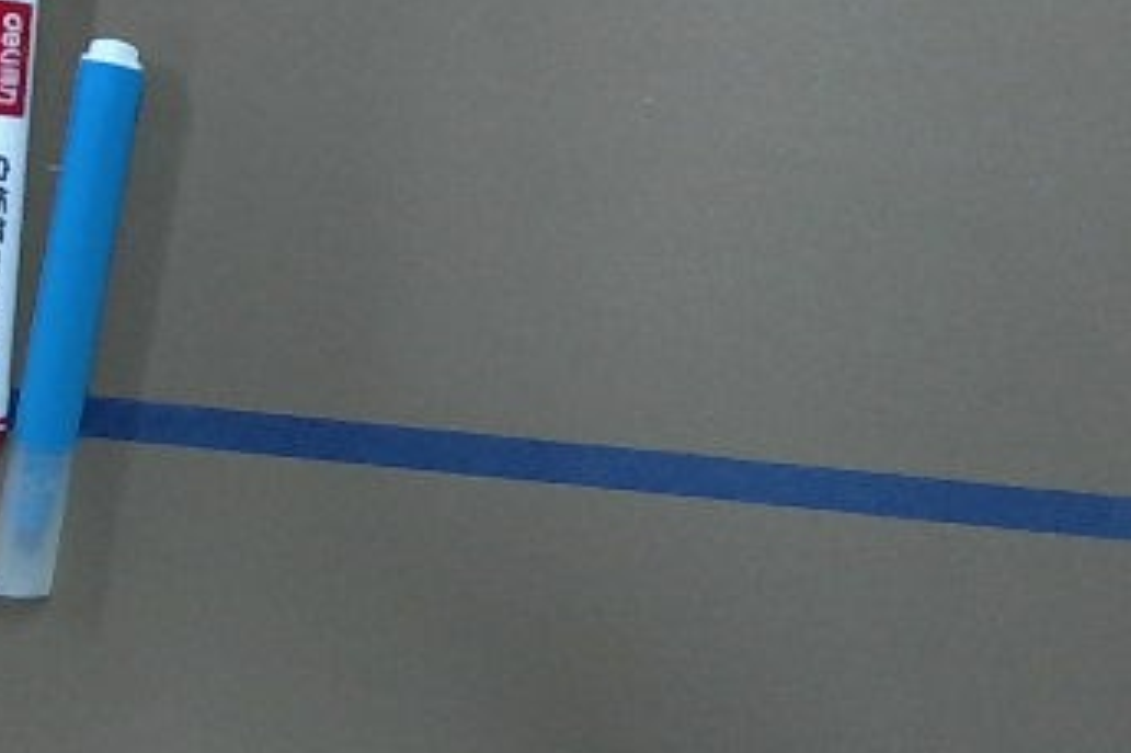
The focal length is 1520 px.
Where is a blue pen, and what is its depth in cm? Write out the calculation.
Location: (110, 73)
Edges: (17, 596), (117, 39)
Span in pixels = √((117 − 17)² + (596 − 39)²) = 566 px
Real span ≈ 13.5 cm
Distance from the camera = focal length × real span ÷ span in pixels = 1520 × 13.5 ÷ 566 = 36.3 cm
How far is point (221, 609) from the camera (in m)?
0.362
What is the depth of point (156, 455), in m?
0.365
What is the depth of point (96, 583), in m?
0.363
